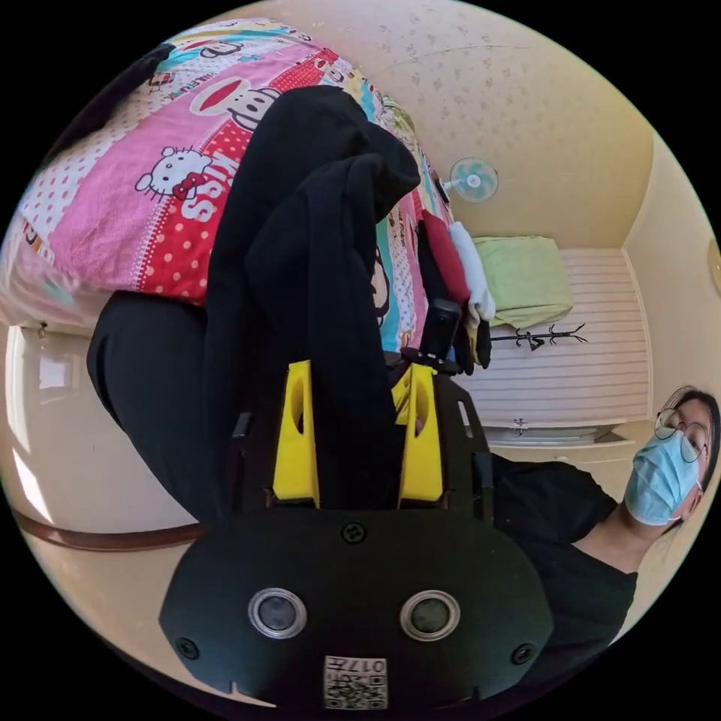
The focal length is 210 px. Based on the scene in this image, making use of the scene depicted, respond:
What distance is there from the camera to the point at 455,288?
1.936 ft

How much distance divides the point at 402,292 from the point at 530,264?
7.374 feet

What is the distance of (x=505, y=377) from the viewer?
2074 millimetres

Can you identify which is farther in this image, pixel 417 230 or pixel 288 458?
pixel 417 230

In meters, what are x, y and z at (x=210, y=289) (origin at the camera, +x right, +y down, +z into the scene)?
(-0.135, -0.069, 0.148)

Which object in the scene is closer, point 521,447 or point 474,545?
point 474,545

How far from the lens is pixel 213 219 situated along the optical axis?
144 mm

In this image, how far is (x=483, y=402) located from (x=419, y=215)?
2140 mm

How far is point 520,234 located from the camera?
5.481 ft

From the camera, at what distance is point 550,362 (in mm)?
1796

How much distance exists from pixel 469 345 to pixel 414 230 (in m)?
0.476

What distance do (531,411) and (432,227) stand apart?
229.5 cm

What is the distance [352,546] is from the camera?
43mm

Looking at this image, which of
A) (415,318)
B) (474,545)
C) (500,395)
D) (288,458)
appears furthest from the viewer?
(500,395)

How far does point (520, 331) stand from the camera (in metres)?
1.972

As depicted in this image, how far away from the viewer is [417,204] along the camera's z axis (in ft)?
2.259

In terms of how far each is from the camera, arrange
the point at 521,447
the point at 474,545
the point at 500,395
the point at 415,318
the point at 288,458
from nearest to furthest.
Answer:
the point at 474,545, the point at 288,458, the point at 415,318, the point at 521,447, the point at 500,395

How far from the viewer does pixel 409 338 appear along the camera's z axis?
1.656 feet

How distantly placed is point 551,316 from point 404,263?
221.1cm

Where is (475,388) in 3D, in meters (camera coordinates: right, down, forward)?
(1.275, 0.228, 2.247)

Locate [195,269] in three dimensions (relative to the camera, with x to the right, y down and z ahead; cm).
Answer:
(-15.9, -9.3, 14.8)

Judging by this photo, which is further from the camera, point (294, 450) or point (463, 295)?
point (463, 295)

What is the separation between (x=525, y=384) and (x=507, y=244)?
1560mm
